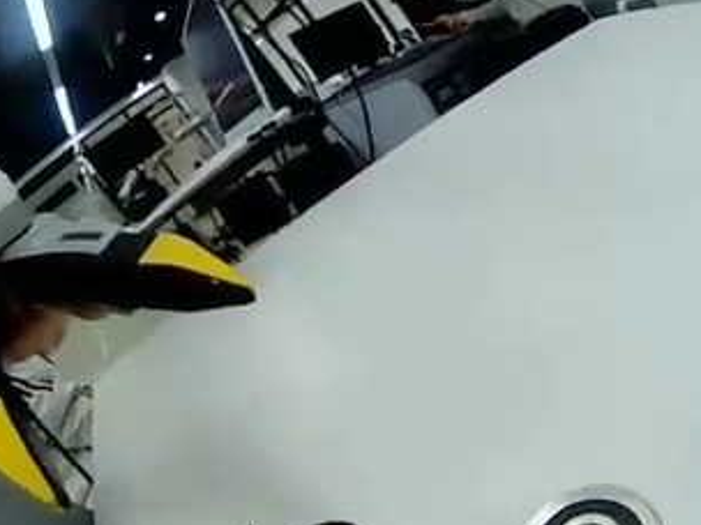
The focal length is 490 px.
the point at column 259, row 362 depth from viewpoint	12.6 inches
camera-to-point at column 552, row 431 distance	6.1 inches
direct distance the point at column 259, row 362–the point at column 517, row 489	8.4 inches
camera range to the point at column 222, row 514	7.8 inches
